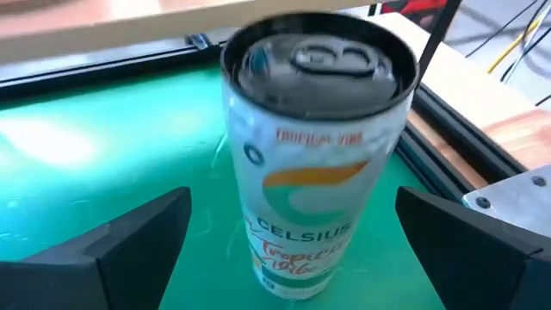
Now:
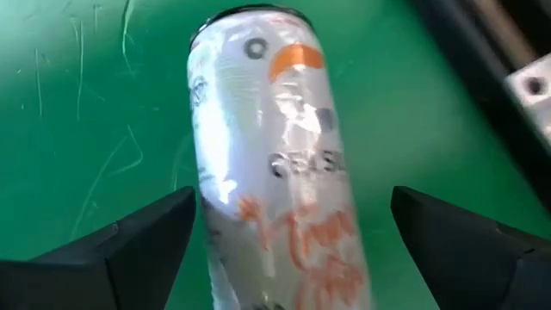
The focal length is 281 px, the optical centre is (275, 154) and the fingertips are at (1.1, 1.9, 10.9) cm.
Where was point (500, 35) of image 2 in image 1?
[461, 178]
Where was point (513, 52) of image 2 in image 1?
[469, 185]
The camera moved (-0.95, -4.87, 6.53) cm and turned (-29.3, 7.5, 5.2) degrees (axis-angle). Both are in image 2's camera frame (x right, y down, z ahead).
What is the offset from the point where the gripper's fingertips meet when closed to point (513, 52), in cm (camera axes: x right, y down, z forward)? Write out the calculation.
In image 1: (469, 185)
Lens distortion: small
Corrected for the turn = (469, 185) rotated by (29.3, -7.5, -5.2) degrees = (429, 21)
Shift in x = 429 - 513 = -84 px
Pixels from centre = 429 - 275 = 154 px
Depth = (focal length · move right - pixels from centre · move ahead) / shift = (281 · (-0.95) - 154 · 6.53) / (-84) = (-266.95 - 1005.62) / (-84) = -1272.57 / (-84) = 15.1 cm
Right of the camera ≈ 13.0 cm
Down from the camera ≈ -5.6 cm
From the fingertips = (right, down, depth) - fingertips = (13.0, -5.6, 15.1) - (1.1, 1.9, 10.9) = (11.9, -7.5, 4.2) cm
Between the fingers? no
